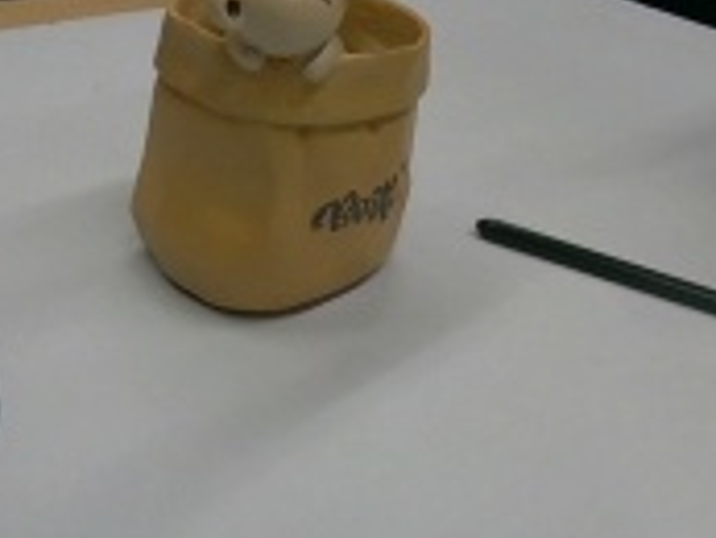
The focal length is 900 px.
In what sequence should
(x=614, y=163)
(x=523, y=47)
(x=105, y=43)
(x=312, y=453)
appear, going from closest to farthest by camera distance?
(x=312, y=453) < (x=614, y=163) < (x=105, y=43) < (x=523, y=47)

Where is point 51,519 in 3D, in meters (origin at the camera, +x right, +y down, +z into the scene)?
(-0.065, 0.054, 0.191)

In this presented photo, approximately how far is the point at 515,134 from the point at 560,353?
0.557 ft

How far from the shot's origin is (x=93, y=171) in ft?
1.075

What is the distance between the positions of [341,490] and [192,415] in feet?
0.141

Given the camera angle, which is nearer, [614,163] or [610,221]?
[610,221]

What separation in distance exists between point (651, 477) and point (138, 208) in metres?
0.164

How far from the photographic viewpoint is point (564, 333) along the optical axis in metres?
0.282

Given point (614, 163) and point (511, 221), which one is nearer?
point (511, 221)

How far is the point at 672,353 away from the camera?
280 millimetres

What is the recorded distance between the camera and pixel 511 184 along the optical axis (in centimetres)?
36.9

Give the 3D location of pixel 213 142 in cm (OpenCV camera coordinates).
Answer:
(-3.9, -3.4, 24.1)

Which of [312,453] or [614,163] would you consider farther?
[614,163]

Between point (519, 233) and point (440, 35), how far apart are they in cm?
23.7

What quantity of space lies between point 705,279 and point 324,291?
147 mm

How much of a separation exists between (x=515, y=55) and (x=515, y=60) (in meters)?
0.011

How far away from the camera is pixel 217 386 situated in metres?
0.236

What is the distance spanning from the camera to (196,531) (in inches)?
7.64

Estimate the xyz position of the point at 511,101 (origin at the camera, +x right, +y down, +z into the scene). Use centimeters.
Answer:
(7.7, -8.4, 45.0)

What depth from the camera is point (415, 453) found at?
22.5 centimetres

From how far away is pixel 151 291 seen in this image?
0.884 ft

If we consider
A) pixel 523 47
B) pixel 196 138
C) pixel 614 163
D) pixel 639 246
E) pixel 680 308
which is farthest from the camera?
pixel 523 47

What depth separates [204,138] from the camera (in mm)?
242
